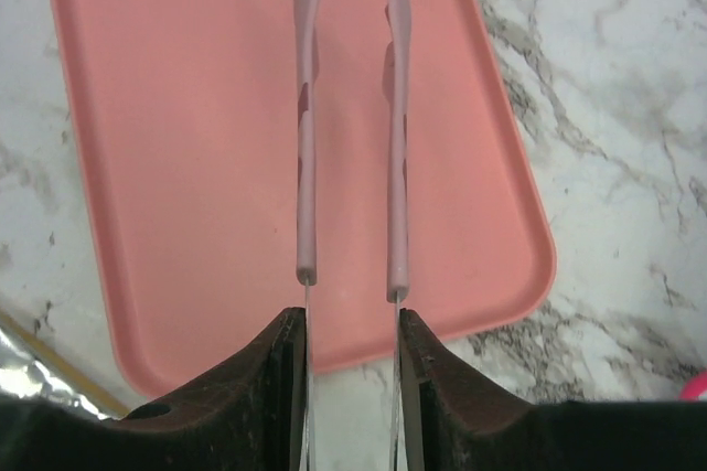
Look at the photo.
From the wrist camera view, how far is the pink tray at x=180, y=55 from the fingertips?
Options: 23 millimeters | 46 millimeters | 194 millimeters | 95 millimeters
194 millimeters
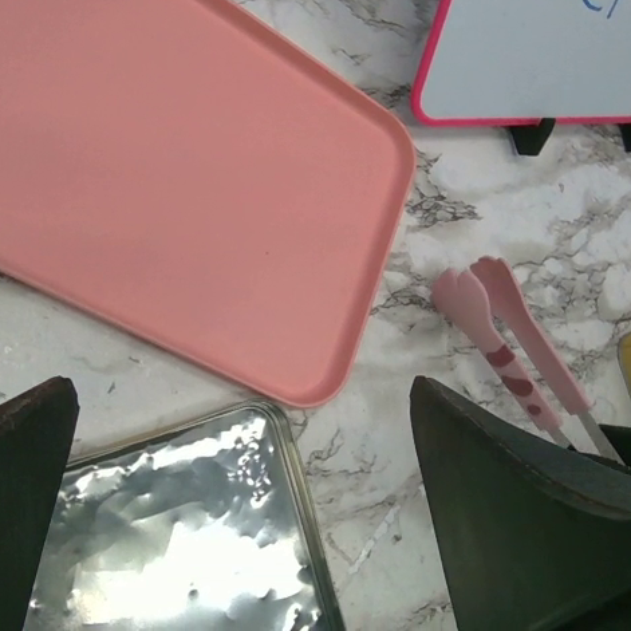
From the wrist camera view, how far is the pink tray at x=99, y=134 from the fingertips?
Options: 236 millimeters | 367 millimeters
236 millimeters
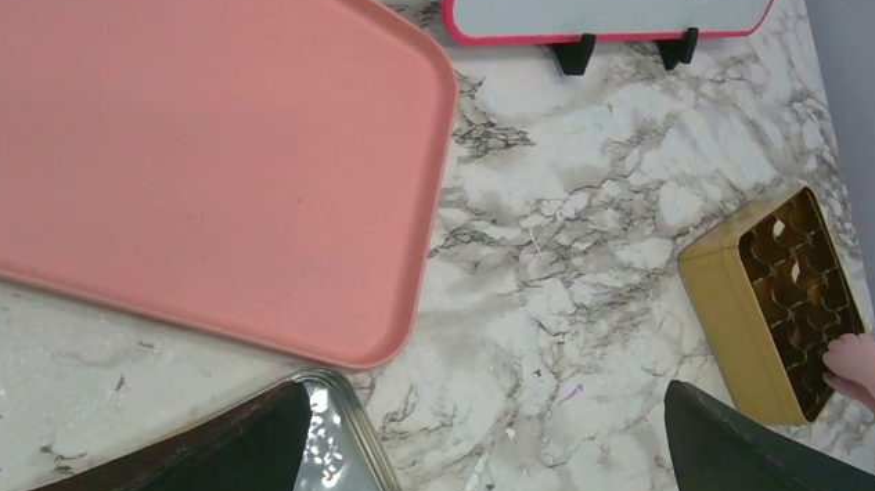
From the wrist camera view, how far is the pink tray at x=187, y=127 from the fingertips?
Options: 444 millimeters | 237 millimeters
237 millimeters
